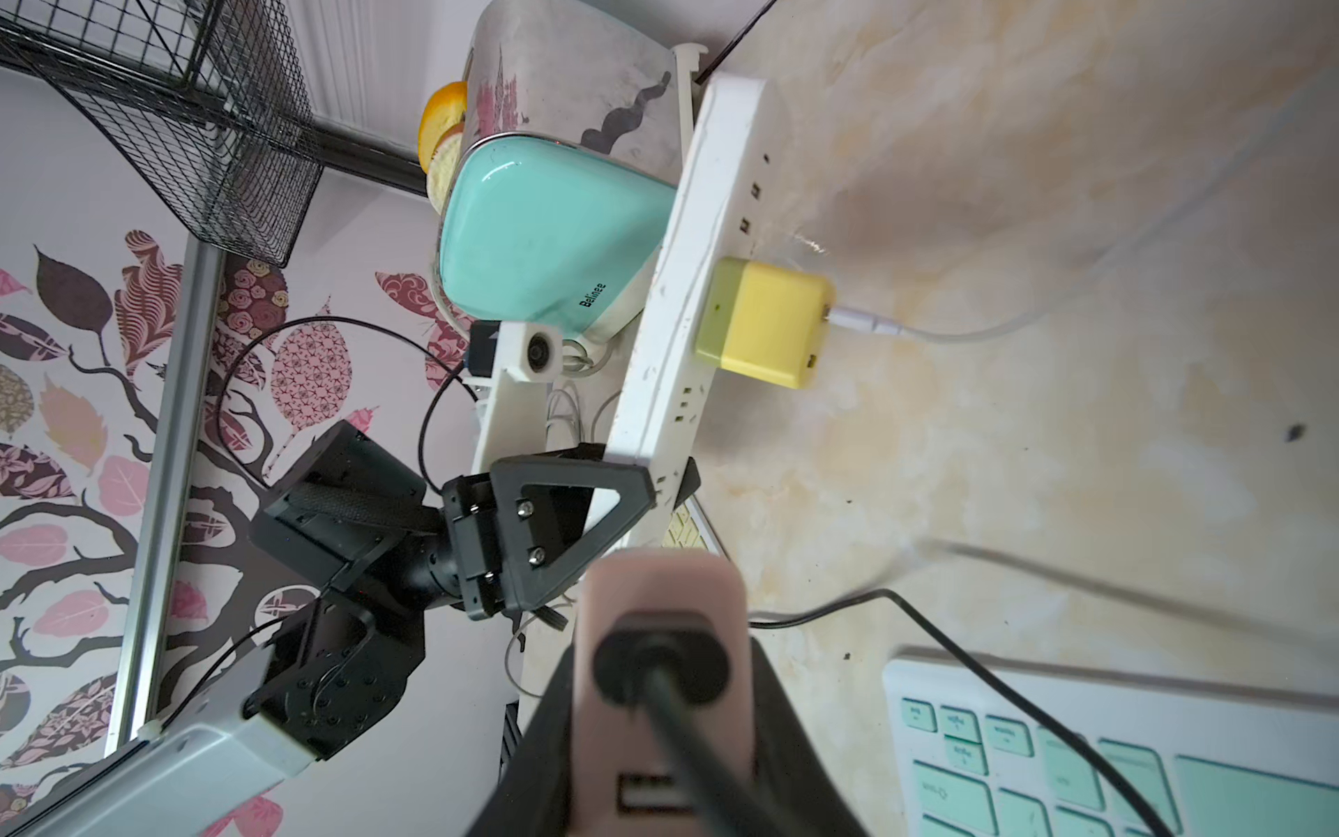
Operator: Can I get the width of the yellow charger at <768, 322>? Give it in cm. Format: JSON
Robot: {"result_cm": 4.6}
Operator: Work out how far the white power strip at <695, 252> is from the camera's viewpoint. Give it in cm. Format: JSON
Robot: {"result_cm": 18.1}
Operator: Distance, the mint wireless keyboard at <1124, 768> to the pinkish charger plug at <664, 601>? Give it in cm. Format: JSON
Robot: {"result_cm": 17.8}
